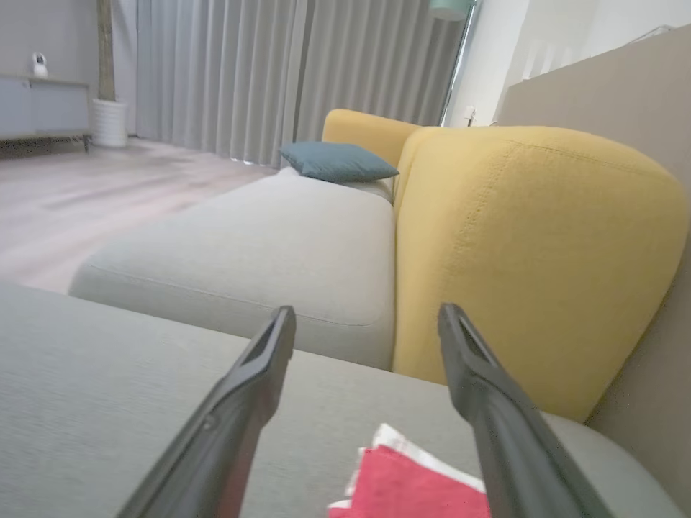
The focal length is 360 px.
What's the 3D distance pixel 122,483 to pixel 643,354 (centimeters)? 61.2 centimeters.
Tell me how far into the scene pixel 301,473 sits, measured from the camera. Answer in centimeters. 25.7 centimeters.
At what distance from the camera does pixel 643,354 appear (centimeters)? 46.0 centimeters.
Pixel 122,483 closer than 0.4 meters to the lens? Yes.
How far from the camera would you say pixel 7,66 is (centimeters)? 234.5 centimeters.
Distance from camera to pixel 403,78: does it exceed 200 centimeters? Yes.
